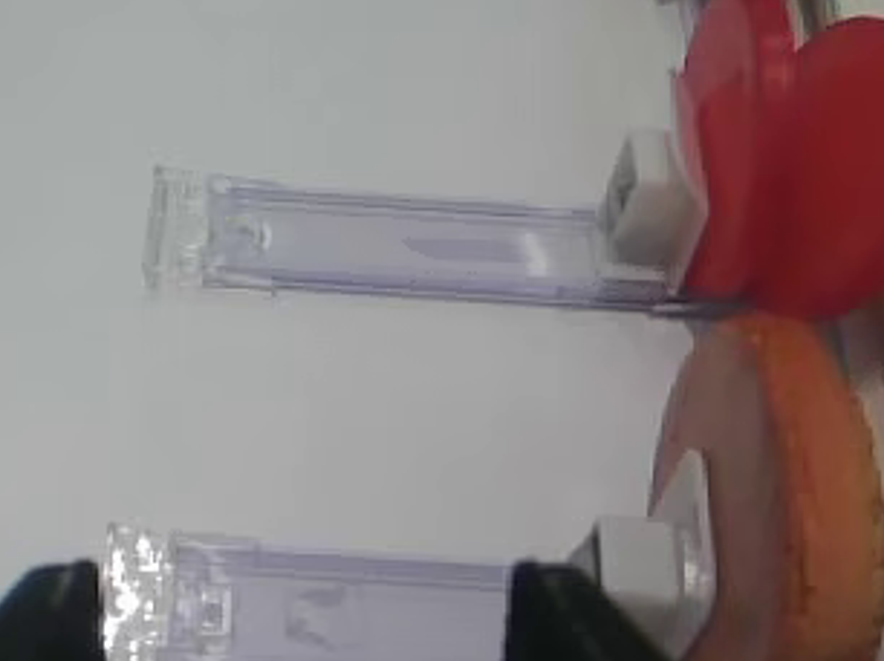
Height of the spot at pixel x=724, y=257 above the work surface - 0.04 meters
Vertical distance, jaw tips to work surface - 0.20 meters
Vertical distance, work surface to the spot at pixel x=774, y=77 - 0.08 meters
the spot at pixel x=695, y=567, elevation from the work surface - 0.05 meters
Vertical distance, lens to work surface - 0.31 meters
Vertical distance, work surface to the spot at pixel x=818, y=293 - 0.04 meters
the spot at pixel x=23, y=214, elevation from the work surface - 0.00 meters
